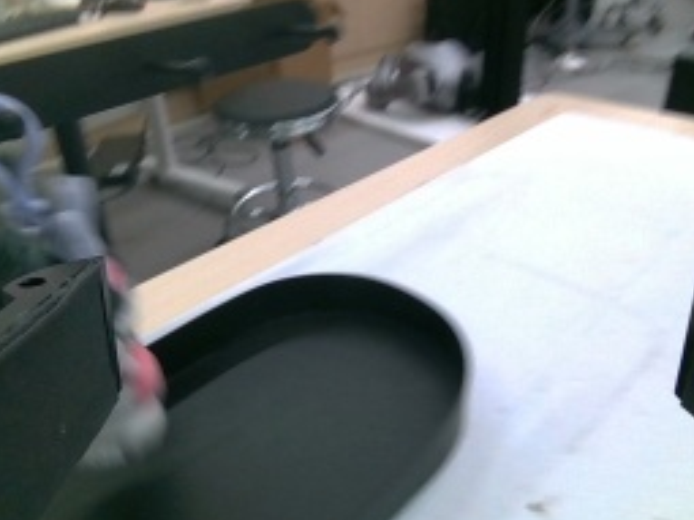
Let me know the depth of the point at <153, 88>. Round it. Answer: 24 cm.
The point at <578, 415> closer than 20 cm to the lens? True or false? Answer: False.
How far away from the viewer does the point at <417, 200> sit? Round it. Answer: 52 cm.
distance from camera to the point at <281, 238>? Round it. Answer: 51 cm.
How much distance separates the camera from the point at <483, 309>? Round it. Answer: 39 cm.
